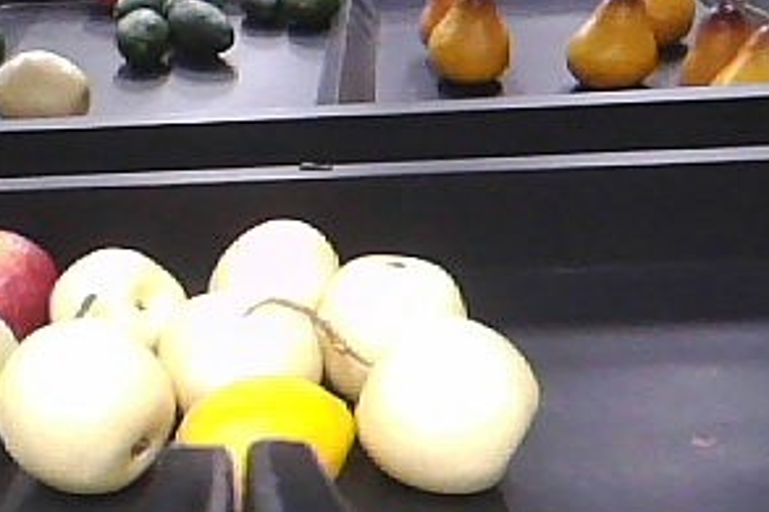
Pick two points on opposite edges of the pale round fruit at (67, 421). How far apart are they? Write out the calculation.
Physical size ≈ 8.0 cm
Edges: (21, 468), (144, 345)
Size in the image = √((144 − 21)² + (468 − 345)²) = 174 px
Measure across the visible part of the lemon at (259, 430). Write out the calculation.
Physical size ≈ 8.0 cm
Edges: (182, 441), (354, 418)
Size in the image = √((354 − 182)² + (441 − 418)²) = 174 px
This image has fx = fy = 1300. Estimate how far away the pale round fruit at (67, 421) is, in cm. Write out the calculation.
Distance = focal length × physical size / size in the image = 1300 × 8.0 / 174 = 59.8 cm
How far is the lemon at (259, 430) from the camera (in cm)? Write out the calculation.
Distance = focal length × physical size / size in the image = 1300 × 8.0 / 174 = 59.8 cm
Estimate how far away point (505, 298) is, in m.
0.794
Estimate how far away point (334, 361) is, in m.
0.655
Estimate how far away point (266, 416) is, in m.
0.579
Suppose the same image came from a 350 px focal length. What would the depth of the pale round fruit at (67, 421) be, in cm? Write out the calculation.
Distance = focal length × physical size / size in the image = 350 × 8.0 / 174 = 16.1 cm
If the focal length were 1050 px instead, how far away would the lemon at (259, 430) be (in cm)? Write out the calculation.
Distance = focal length × physical size / size in the image = 1050 × 8.0 / 174 = 48.3 cm
